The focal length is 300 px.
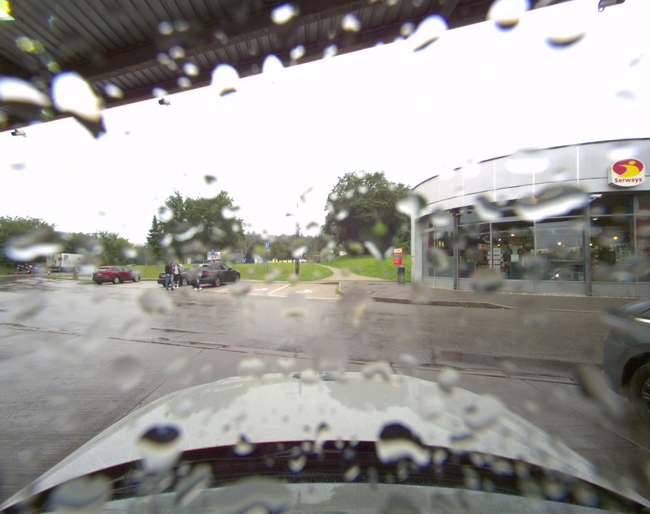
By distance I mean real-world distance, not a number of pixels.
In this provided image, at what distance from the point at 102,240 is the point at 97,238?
5.02 ft

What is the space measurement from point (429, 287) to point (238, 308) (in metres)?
9.09

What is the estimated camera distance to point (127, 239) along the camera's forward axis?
254 ft

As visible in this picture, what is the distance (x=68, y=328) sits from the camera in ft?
23.2

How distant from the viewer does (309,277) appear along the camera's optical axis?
2429cm

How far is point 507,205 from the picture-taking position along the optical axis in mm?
12616

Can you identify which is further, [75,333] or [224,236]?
[224,236]

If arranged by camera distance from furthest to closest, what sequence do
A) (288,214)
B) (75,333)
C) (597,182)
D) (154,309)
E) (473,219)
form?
(288,214)
(473,219)
(597,182)
(154,309)
(75,333)

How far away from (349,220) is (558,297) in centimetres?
3511

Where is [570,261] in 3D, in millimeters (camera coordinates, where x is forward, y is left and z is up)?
(11897, -9363, -198)

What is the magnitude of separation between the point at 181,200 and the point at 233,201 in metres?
9.35

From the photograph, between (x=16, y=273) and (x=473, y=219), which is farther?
(x=16, y=273)

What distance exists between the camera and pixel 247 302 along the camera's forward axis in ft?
38.1

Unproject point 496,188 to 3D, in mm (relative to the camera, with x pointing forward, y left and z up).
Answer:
(12511, -6918, 2722)

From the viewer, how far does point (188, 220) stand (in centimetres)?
5242

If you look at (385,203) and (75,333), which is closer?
(75,333)

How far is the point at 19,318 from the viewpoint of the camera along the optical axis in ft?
27.1

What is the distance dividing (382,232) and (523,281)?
31.6 m

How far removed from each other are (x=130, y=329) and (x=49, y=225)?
9019cm

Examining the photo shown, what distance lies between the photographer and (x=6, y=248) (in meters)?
51.7

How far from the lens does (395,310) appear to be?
8979 millimetres

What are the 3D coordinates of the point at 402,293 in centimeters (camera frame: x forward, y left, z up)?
(1212, -307, -144)

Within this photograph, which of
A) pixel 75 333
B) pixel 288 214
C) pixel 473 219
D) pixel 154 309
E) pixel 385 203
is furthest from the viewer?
pixel 385 203
